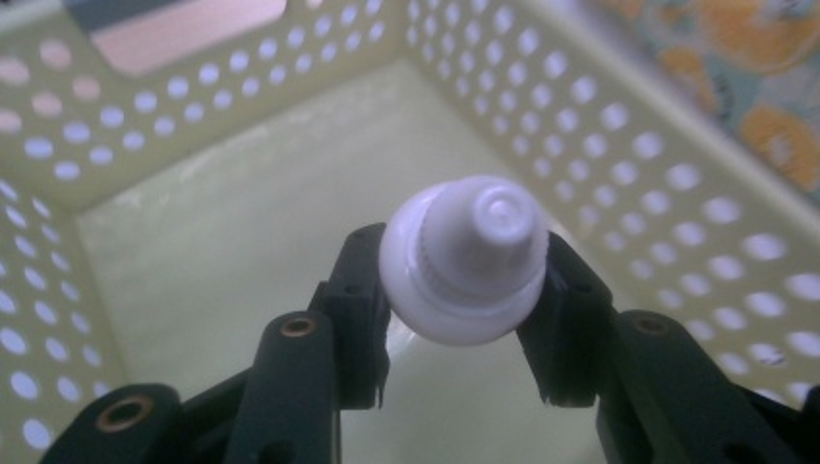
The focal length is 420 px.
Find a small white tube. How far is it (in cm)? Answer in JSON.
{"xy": [465, 260], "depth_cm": 6.8}
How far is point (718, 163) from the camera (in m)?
0.125
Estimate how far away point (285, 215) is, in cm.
20.5
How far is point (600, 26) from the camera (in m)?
0.265
